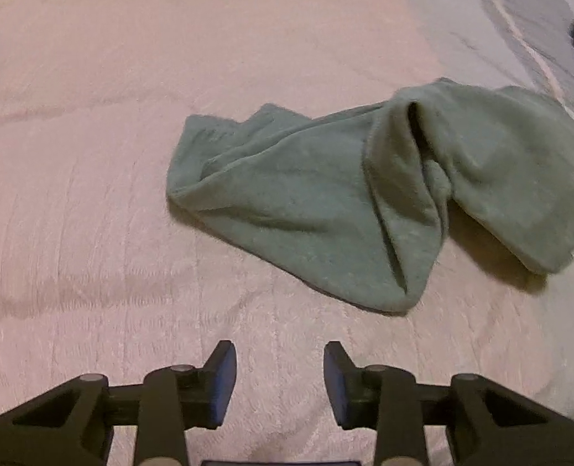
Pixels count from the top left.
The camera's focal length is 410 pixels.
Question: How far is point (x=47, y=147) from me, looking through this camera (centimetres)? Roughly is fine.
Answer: approximately 46 centimeters

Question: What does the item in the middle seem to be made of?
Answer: Soft woven fabric

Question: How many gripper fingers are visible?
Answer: Two gripper fingers are visible.

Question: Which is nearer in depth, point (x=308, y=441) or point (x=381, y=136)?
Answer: point (x=308, y=441)

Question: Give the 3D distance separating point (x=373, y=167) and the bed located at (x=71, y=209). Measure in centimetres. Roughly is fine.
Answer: approximately 33 centimeters

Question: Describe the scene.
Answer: A folded, rumpled grayish-green cloth item, possibly a garment, lies on a wrinkled pale pink fabric surface and extends past the right edge of the view. Black gripper fingers reach in from the bottom. A lighter gray area shows at the upper right.

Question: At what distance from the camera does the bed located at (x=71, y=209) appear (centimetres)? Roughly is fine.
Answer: approximately 42 centimeters

